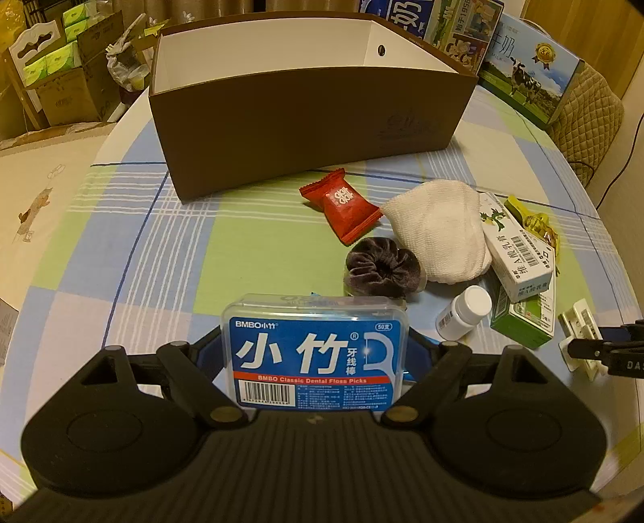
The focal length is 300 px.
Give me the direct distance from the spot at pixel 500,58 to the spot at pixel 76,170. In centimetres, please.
About 116.3 cm, straight-line.
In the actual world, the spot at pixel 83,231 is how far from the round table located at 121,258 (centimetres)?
About 6.9 cm.
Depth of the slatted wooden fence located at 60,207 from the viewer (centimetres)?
This image doesn't seem to have a slatted wooden fence in it.
